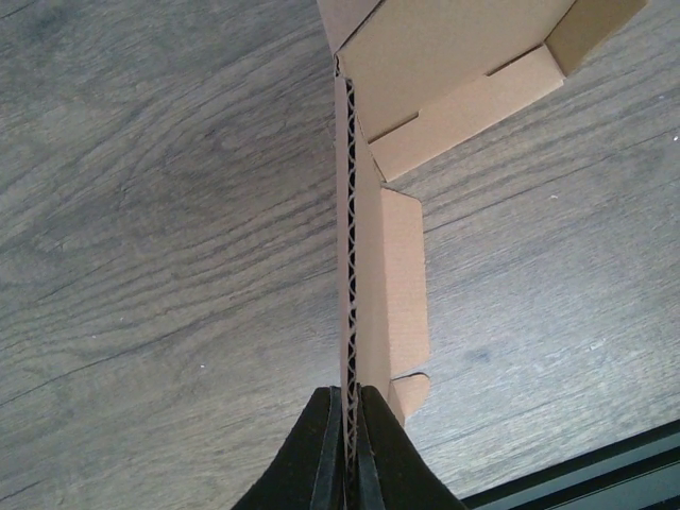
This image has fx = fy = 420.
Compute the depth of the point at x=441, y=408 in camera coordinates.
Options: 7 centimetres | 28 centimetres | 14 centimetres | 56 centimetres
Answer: 28 centimetres
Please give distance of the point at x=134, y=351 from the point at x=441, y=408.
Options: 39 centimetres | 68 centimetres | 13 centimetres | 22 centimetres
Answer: 22 centimetres
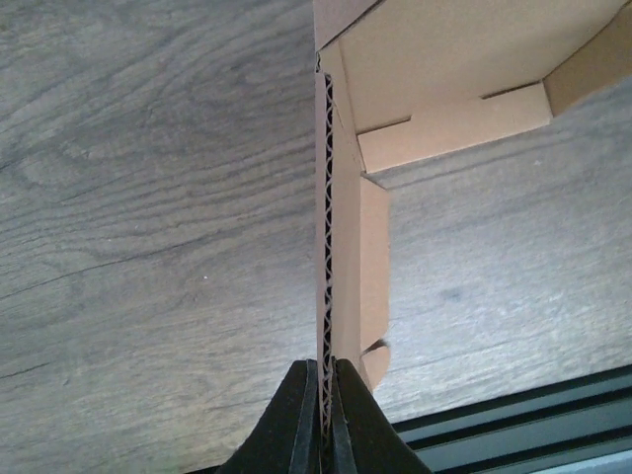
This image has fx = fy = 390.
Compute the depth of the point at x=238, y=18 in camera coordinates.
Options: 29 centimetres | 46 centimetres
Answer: 29 centimetres
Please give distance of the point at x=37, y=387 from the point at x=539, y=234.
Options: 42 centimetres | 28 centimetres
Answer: 42 centimetres
